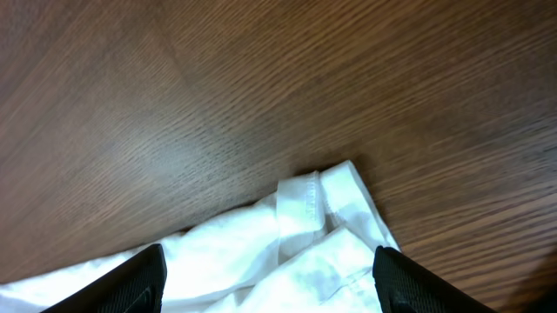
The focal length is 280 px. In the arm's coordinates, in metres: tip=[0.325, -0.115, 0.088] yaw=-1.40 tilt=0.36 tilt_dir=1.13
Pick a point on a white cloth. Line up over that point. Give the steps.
White cloth: at (277, 256)
Where the gripper would land: (316, 184)
Offset right in the image ≈ -0.026 m
Offset up in the image ≈ -0.057 m
Image right, in the arm's axes = (cos(yaw), sin(yaw)) = (cos(-1.40), sin(-1.40)) = (0.170, -0.985)
Image up, in the arm's axes = (-sin(yaw), cos(yaw)) = (0.985, 0.170)
Move = offset right × image right + offset up × image up = -0.026 × (0.170, -0.985) + (-0.057) × (0.985, 0.170) = (-0.061, 0.016) m
Target = tip + move = (0.325, -0.115) + (-0.061, 0.016) = (0.264, -0.099) m
Distance to move = √((-0.061)² + 0.016²) = 0.063 m
Already lined up (within 0.02 m)? 0.063 ≥ 0.02, so no
